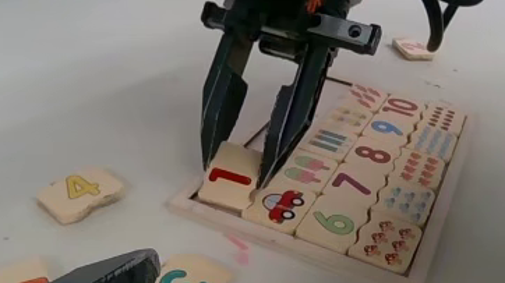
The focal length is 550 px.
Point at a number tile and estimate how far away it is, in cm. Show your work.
Pixel: (74, 195)
Edge pixels: (47, 211), (115, 175)
Apparent size = sqrt((115 - 47)^2 + (211 - 175)^2) = 77 px
Real size ≈ 3.7 cm
Depth = focal length * real size / apparent size = 550 * 3.7 / 77 = 26.4 cm
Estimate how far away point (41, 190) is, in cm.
26.4
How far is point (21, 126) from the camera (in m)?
0.31
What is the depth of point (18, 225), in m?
0.24
